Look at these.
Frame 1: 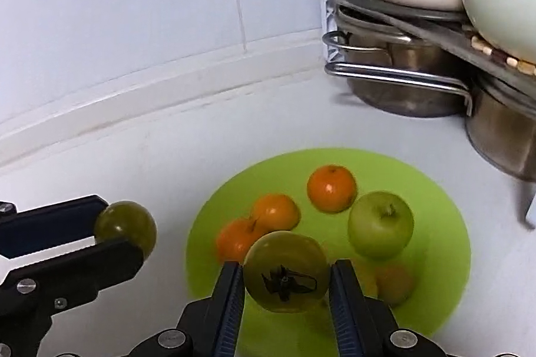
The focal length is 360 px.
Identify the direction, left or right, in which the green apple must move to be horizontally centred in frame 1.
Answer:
left
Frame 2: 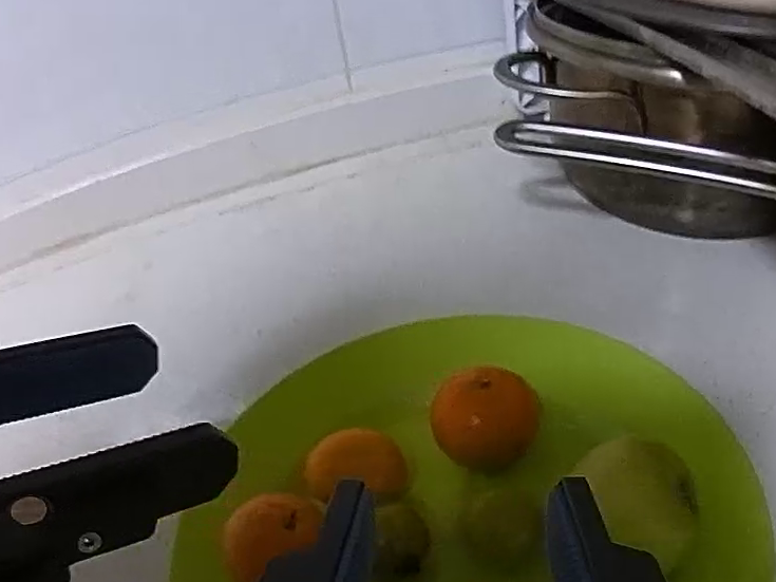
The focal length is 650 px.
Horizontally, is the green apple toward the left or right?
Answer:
right
